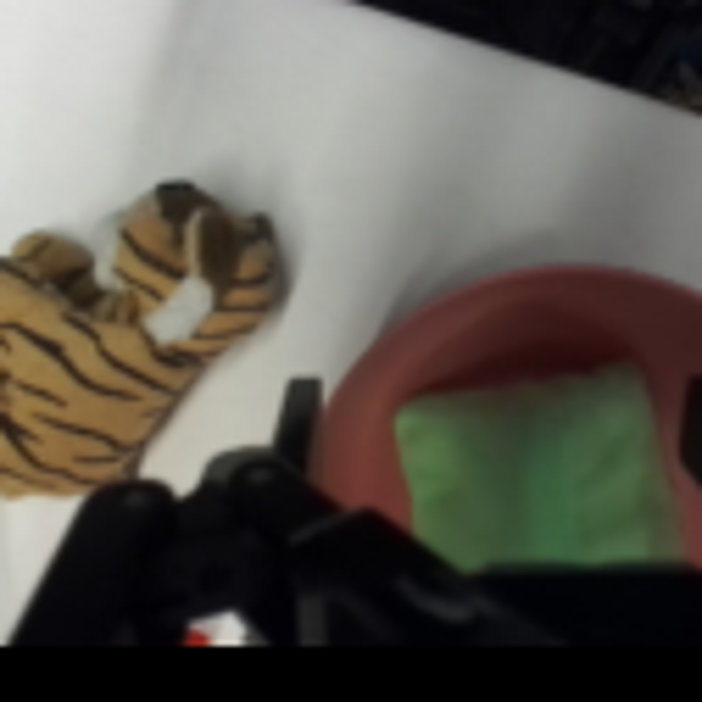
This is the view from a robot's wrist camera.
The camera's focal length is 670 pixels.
The estimated depth of point x=626, y=303 from the camera is 20.8 cm.
As the crow flies, the striped toy at x=97, y=325 to the bowl at x=515, y=325 is 13.8 cm.
From the viewpoint of this photo, point x=459, y=376 is 23.0 cm away.
Checking point x=320, y=247 against the striped toy at x=97, y=325, the one with less depth is the striped toy at x=97, y=325.
The scene depth at the bowl at x=515, y=325 is 22.3 cm.
The estimated depth of point x=376, y=359 from the camera is 21.8 cm.
The depth of point x=208, y=559 is 10.0 cm.
